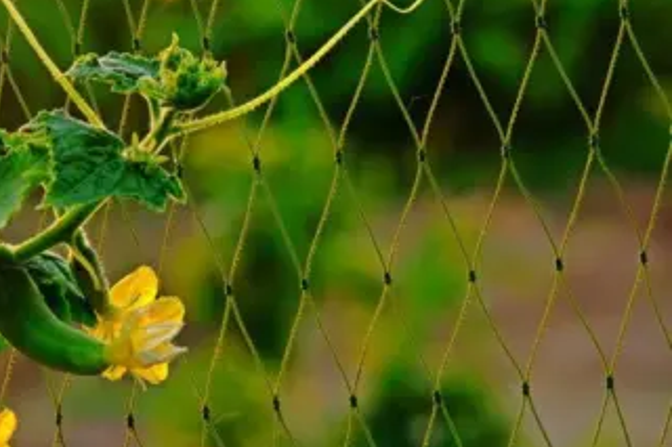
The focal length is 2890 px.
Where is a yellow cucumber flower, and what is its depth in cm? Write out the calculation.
Location: (139, 328)
Endpoints: (139, 380), (141, 267)
Span in pixels = sqrt((141 - 139)^2 + (380 - 267)^2) = 113 px
True span ≈ 4.0 cm
Distance = focal length * true span / span in pixels = 2890 * 4.0 / 113 = 102.3 cm
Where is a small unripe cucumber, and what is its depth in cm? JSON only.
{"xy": [38, 326], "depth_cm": 99.4}
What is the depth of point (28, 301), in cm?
100.0
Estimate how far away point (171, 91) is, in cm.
101.8
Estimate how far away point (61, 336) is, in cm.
99.5
